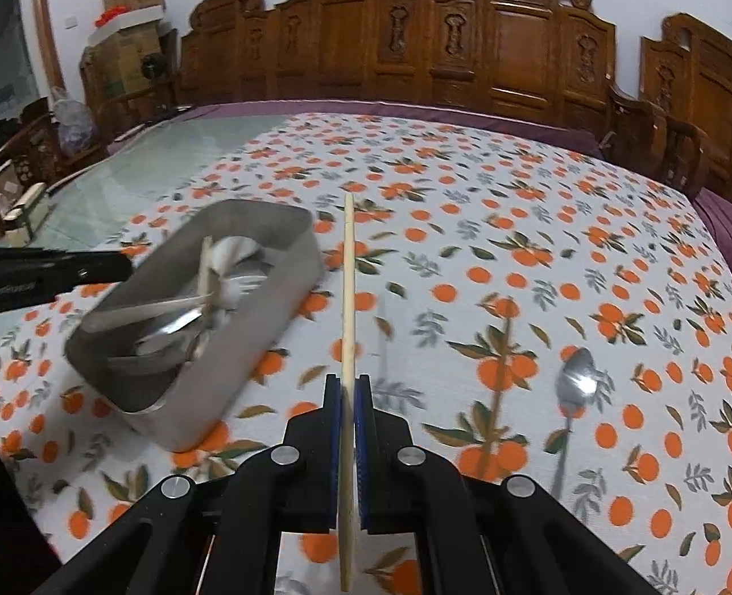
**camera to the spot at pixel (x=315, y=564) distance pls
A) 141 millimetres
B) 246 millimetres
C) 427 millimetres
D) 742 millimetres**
A

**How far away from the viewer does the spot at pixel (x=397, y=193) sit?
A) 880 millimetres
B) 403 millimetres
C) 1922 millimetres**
B

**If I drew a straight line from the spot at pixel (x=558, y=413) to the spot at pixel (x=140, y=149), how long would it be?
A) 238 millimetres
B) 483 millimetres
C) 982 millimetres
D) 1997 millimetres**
C

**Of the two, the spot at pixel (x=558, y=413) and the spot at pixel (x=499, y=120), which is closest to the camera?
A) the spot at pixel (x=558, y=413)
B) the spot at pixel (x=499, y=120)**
A

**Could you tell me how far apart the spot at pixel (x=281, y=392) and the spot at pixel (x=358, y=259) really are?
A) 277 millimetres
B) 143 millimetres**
B

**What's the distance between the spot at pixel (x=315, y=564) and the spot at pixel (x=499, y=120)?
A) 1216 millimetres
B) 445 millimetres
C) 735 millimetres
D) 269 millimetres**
A

